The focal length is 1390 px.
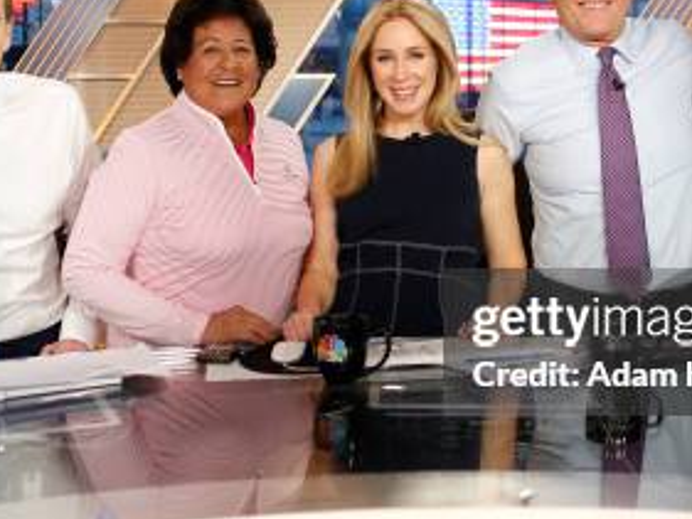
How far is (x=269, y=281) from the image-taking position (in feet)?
8.91

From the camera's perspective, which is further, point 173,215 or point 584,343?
point 173,215

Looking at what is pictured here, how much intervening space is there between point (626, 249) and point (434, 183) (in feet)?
1.64

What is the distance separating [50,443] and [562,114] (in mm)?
1569

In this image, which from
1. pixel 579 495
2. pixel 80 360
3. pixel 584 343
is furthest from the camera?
pixel 80 360

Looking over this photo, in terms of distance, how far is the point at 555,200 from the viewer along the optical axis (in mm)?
2911

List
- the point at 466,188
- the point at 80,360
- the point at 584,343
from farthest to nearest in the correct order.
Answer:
1. the point at 466,188
2. the point at 80,360
3. the point at 584,343

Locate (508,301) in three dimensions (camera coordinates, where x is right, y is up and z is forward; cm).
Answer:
(20, -5, 173)

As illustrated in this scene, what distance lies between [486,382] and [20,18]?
213 inches

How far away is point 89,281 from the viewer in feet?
8.29

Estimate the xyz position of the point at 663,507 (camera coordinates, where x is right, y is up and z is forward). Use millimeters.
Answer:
(313, -245, 1397)

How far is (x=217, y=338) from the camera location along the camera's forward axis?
2.39 meters

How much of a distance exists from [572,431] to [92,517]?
1.99 feet

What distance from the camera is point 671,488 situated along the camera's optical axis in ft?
4.77

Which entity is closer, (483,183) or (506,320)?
(506,320)

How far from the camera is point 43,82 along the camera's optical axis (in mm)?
2813

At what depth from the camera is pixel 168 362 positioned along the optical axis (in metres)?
2.13

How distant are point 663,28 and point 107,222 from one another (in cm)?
128

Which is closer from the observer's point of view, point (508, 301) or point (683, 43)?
point (508, 301)

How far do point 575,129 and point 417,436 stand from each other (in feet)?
4.47

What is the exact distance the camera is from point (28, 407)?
1.81 metres

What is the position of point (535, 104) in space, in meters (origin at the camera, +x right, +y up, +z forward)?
(0.40, 0.32, 2.89)

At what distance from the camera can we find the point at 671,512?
4.55 ft
